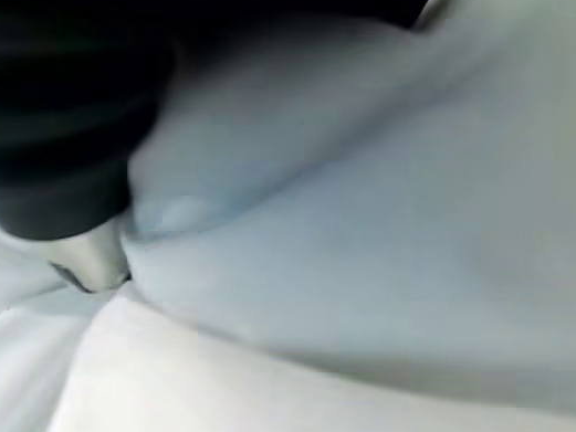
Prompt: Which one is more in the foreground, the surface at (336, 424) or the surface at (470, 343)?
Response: The surface at (470, 343).

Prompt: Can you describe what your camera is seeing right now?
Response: The view is blurry and mostly filled with soft, pale material in bluish-grey and off-white, with folds running across it. A dark, ridged part with a metallic tip reaches in from the left, and there is a dark area along the top.

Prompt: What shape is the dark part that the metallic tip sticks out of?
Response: Rounded, roughly cylindrical

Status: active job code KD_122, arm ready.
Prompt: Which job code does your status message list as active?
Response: The active job code is KD_122.

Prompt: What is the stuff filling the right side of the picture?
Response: Pale bluish-grey fabric-like material

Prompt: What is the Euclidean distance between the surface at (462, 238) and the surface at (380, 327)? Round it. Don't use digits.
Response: Three centimetres.

